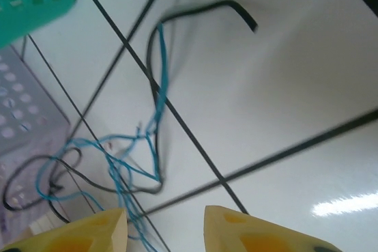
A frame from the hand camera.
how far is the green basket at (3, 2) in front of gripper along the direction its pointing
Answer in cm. 7.9
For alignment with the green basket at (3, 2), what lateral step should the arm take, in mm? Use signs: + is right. -81
